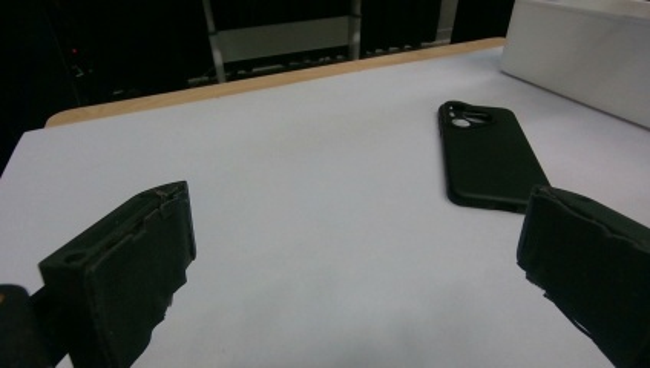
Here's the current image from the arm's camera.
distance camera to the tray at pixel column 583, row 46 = 35.9 cm.
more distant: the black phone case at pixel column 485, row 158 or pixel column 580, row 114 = Pixel column 580, row 114.
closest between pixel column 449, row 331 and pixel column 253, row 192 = Pixel column 449, row 331.
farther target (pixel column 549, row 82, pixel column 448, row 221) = Pixel column 549, row 82.
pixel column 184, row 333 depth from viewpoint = 17.2 cm.
